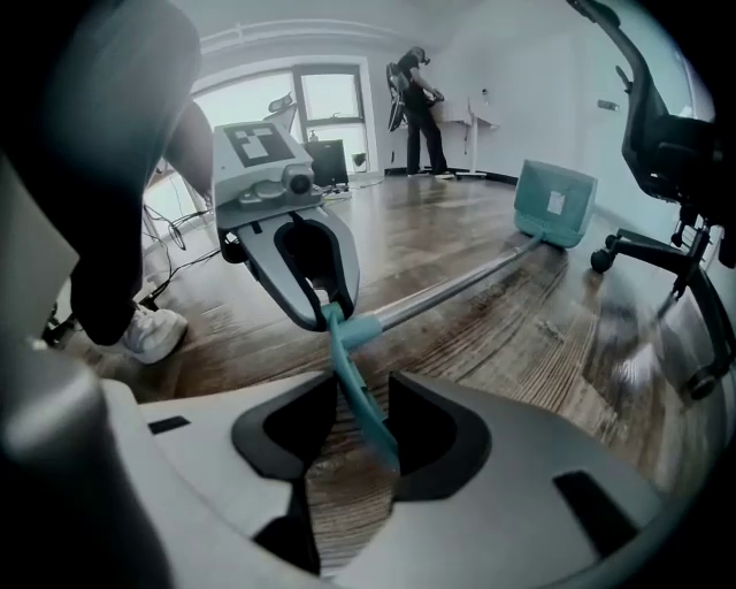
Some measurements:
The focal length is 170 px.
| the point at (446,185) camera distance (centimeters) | 122.6 |
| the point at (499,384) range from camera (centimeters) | 14.0 |
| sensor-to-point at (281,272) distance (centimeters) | 11.7 |
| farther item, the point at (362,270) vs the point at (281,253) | point at (362,270) |
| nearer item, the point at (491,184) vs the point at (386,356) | point at (386,356) |
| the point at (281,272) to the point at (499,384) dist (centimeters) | 22.9 |
